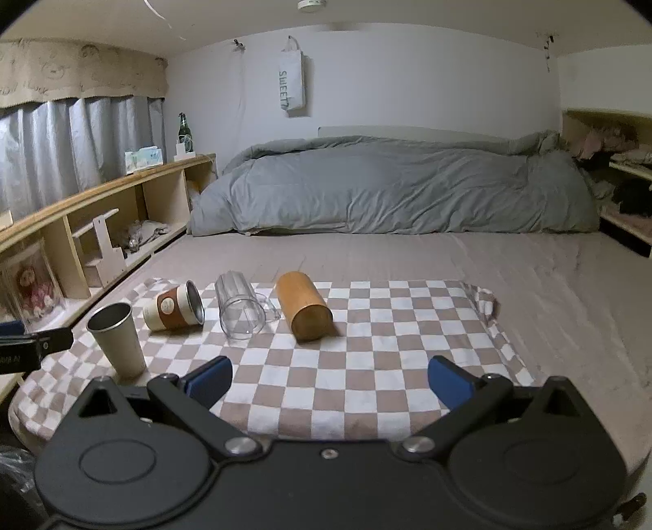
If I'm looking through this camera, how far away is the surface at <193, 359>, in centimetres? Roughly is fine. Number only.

43

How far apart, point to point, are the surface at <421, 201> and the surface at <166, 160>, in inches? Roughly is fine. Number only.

55

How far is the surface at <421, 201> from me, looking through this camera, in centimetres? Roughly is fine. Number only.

114

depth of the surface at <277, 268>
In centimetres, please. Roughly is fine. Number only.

90

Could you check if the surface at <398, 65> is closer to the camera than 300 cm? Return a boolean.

true

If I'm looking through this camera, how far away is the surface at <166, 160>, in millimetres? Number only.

1443

